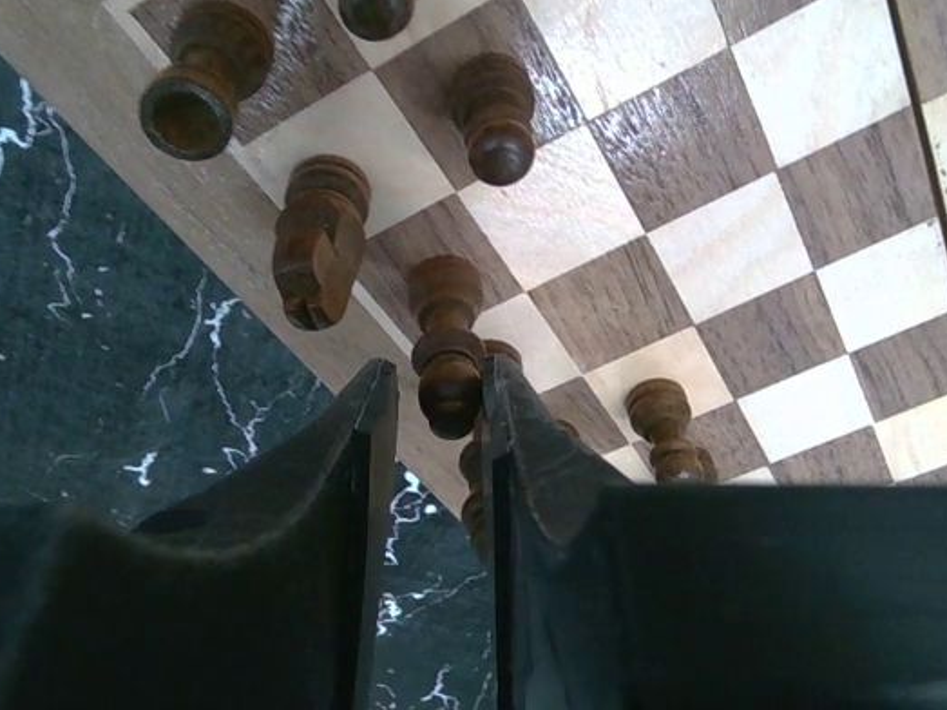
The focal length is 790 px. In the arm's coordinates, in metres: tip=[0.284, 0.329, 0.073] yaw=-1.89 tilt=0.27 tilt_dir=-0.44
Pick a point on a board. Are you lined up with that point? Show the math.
Board: at (795, 113)
Going straight down, the gripper lands at: (437, 368)
Offset right in the image: about 0.071 m
Offset up in the image: about 0.039 m
Image right, in the arm's axes = (cos(yaw), sin(yaw)) = (cos(-1.89), sin(-1.89)) = (-0.314, -0.949)
Image up, in the arm's axes = (-sin(yaw), cos(yaw)) = (0.949, -0.314)
Move = offset right * image right + offset up * image up = 0.071 * (-0.314, -0.949) + 0.039 * (0.949, -0.314) = (0.015, -0.080) m
Goal = tip + move = (0.284, 0.329) + (0.015, -0.080) = (0.299, 0.249) m
Length of the move = sqrt(0.015^2 + (-0.080)^2) = 0.081 m
Lined up (within 0.02 m)? 0.081 >= 0.02, so no
